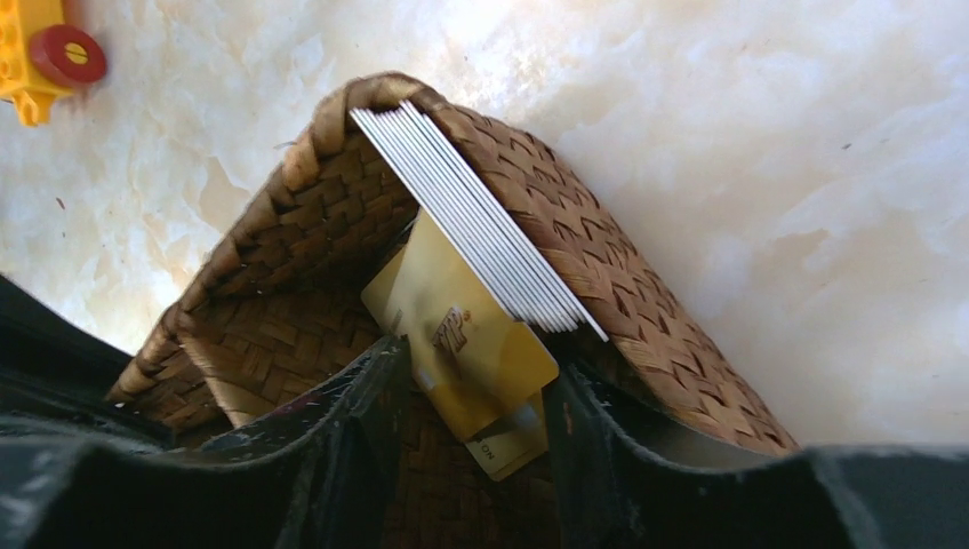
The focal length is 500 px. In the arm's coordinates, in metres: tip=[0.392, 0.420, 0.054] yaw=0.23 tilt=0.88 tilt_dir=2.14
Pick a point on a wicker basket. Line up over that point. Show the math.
Wicker basket: at (267, 325)
Where the gripper would land: (471, 346)
Gap right in the picture: about -0.063 m
Gap up in the picture: about 0.004 m
Picture right, in the arm's axes = (cos(yaw), sin(yaw)) = (cos(0.23), sin(0.23)) = (0.974, 0.228)
Picture up, in the arm's axes = (-sin(yaw), cos(yaw)) = (-0.228, 0.974)
Move = gap right * picture right + gap up * picture up = -0.063 * (0.974, 0.228) + 0.004 * (-0.228, 0.974) = (-0.062, -0.010) m
New position = tip + move = (0.392, 0.420) + (-0.062, -0.010) = (0.330, 0.410) m
Distance to move = sqrt((-0.062)^2 + (-0.010)^2) = 0.063 m
Lined up before the move (within 0.02 m)? 0.063 >= 0.02, so no
